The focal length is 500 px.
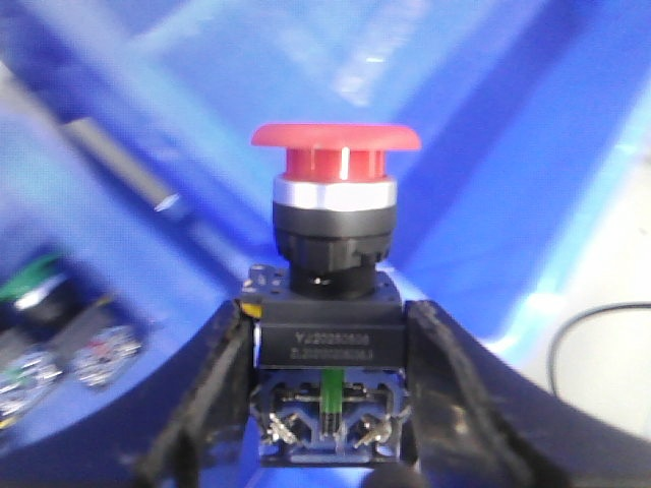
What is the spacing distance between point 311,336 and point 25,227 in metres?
0.259

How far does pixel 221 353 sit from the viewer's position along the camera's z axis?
9.0cm

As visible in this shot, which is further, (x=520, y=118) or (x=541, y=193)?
(x=520, y=118)

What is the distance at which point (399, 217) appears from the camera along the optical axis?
38.3 cm

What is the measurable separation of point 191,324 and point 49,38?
121 mm

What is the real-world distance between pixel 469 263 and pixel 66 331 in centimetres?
22.2

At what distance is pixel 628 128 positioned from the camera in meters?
0.252

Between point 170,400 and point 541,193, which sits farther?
point 541,193

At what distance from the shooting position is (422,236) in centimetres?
38.4

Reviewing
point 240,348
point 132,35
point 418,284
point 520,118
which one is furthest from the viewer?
point 520,118

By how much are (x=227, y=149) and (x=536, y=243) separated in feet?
0.483

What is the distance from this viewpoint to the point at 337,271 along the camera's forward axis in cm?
10.6

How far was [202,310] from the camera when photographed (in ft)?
0.583

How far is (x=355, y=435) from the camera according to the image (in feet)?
0.370

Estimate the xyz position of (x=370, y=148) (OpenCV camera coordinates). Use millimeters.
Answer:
(9, -15, 100)

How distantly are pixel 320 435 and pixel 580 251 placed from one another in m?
0.168

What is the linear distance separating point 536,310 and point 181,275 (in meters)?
0.146

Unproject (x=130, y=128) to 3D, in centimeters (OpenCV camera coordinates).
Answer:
(-7.7, -3.6, 19.7)

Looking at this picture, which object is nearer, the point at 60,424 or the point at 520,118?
the point at 60,424

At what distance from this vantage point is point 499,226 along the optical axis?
284 millimetres

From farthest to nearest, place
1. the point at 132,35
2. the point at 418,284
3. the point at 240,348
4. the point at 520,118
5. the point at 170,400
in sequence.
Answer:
the point at 520,118 → the point at 132,35 → the point at 418,284 → the point at 240,348 → the point at 170,400

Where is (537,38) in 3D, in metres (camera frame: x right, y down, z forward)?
(0.197, -0.171, 0.469)

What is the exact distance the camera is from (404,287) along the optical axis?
0.249 metres
